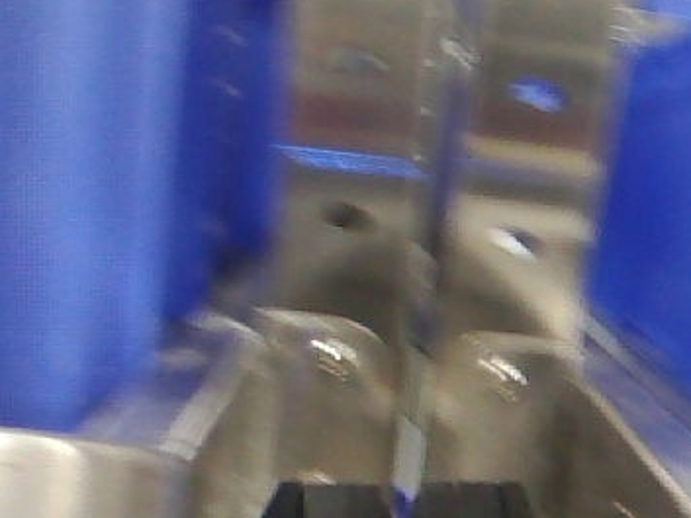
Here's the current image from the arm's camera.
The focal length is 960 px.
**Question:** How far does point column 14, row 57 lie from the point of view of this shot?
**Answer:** Around 22.4 centimeters

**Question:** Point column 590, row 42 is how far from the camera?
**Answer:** Around 31.3 centimeters

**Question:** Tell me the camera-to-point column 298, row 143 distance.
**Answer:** Around 27.9 centimeters

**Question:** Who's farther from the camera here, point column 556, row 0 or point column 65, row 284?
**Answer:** Point column 556, row 0

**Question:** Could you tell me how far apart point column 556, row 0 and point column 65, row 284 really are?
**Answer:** Around 17.4 centimeters

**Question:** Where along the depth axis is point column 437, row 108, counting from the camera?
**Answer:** Around 31.3 centimeters

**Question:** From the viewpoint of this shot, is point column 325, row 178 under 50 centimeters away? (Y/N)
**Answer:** Y

